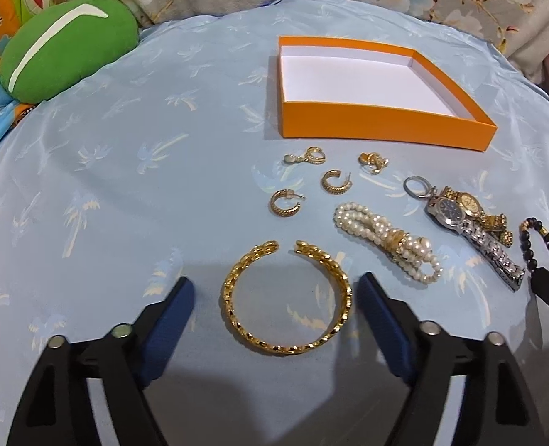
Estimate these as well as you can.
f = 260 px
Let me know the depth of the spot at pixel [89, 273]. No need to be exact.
Around 5 in
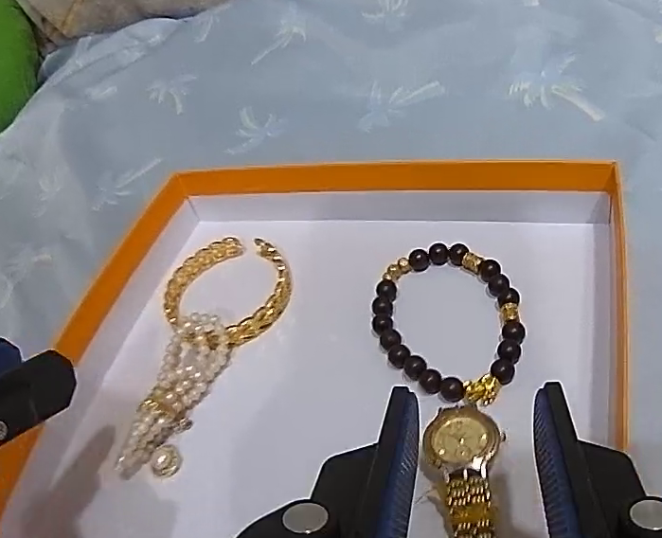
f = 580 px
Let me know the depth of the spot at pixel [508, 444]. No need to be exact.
Around 7 in
